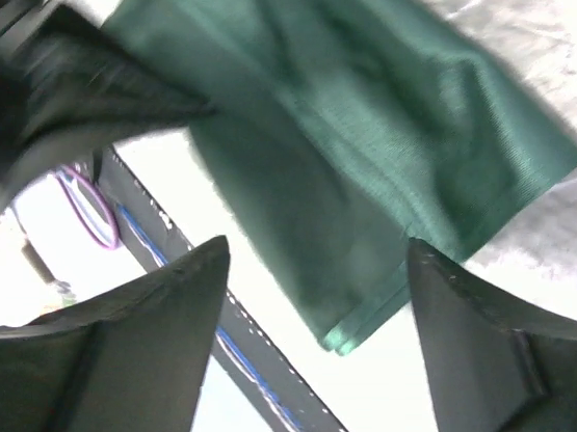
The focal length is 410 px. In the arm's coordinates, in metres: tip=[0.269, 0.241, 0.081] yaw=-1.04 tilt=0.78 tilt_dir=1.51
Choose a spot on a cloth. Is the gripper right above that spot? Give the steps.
Cloth: at (369, 131)
Where the gripper would land: (401, 191)
Error right in the image ≈ -0.017 m
Error up in the image ≈ 0.026 m
Image right, in the arm's axes = (cos(yaw), sin(yaw)) = (cos(-1.04), sin(-1.04)) = (0.506, -0.862)
Image up, in the arm's axes = (-sin(yaw), cos(yaw)) = (0.862, 0.506)
Move = error right · image right + error up · image up = -0.017 · (0.506, -0.862) + 0.026 · (0.862, 0.506) = (0.014, 0.028) m
Target = tip + move = (0.269, 0.241) + (0.014, 0.028) = (0.283, 0.269) m
Length of the move = √(0.014² + 0.028²) = 0.031 m
Lined up (within 0.02 m)? 0.031 ≥ 0.02, so no
